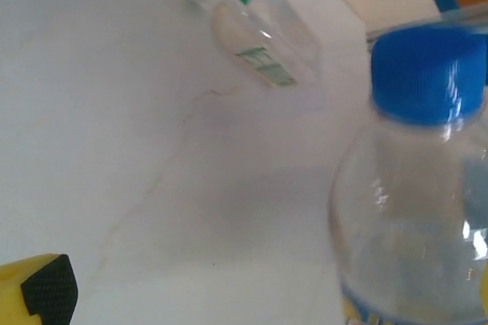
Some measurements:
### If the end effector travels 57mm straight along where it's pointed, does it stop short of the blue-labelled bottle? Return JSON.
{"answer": false}

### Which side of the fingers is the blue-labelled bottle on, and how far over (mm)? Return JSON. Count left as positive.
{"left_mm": -48}

